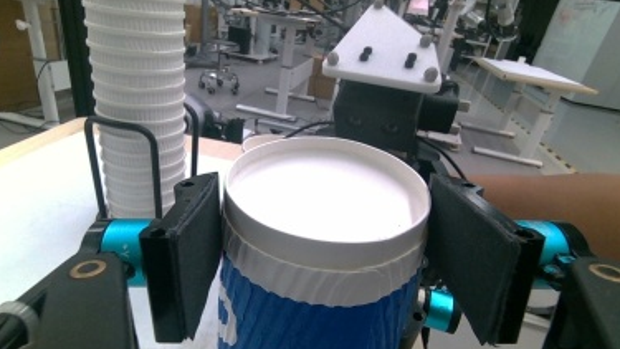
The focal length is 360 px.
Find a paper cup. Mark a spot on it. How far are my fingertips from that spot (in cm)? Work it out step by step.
Where the fingertips would meet: pixel (321, 218), depth ≈ 11.4 cm
Paper cup: pixel (326, 207), depth ≈ 9.4 cm
Ahead = object depth − fingertip depth = 9.4 − 11.4 = -2.0 cm
Right of the fingertips ≈ 0.0 cm
Down from the fingertips ≈ -0.4 cm
Total distance = √(ahead² + right² + down²) = √((-2.0)² + 0.0² + (-0.4)²) = 2.0 cm
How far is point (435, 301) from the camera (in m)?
0.141
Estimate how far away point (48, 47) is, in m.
1.885
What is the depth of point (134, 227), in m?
0.085
